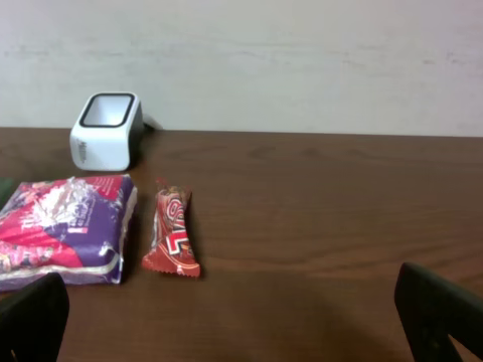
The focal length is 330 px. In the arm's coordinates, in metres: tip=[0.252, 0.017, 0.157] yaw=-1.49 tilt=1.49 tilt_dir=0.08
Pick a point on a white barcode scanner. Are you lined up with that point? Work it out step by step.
White barcode scanner: pixel (108, 129)
Where the gripper would land, going straight down: below the image
Gap right in the image ≈ -0.169 m
Gap up in the image ≈ 0.371 m
Image right, in the arm's axes = (cos(yaw), sin(yaw)) = (cos(-1.49), sin(-1.49)) = (0.081, -0.997)
Image up, in the arm's axes = (-sin(yaw), cos(yaw)) = (0.997, 0.081)
Move = gap right × image right + gap up × image up = -0.169 × (0.081, -0.997) + 0.371 × (0.997, 0.081) = (0.356, 0.199) m
Goal = tip + move = (0.252, 0.017) + (0.356, 0.199) = (0.608, 0.216) m
Length of the move = √(0.356² + 0.199²) = 0.408 m
Lined up (within 0.02 m)? 0.408 ≥ 0.02, so no
